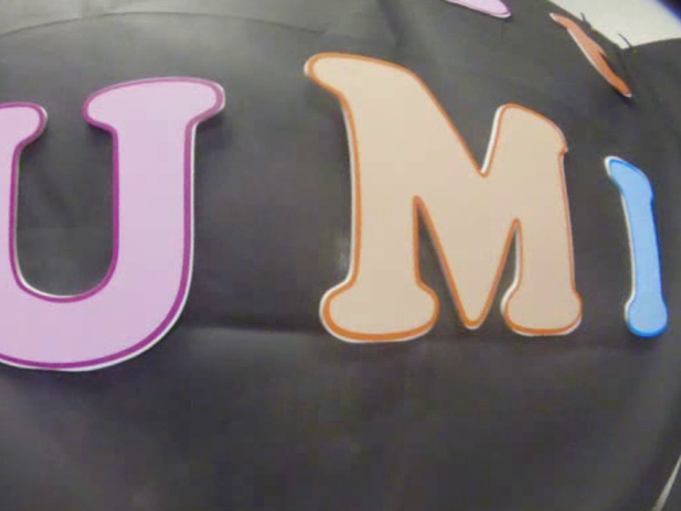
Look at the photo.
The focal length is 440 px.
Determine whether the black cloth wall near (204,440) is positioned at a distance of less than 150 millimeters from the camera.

No

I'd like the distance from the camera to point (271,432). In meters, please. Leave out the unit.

0.338

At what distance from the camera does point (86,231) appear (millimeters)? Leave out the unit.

321

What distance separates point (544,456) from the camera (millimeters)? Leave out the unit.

428

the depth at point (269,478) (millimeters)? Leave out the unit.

334

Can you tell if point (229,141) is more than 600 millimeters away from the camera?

No

